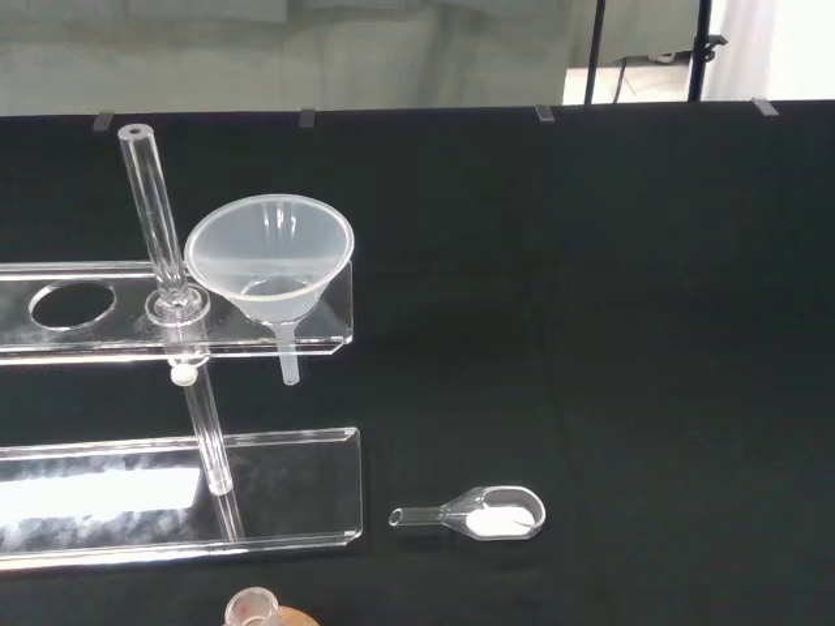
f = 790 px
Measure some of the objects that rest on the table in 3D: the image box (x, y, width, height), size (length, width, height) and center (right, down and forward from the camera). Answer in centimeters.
clear glass scoop: [389, 485, 156, 56], [10.4, 3.0, 1.6], [3.4, 13.9, 55.1] cm

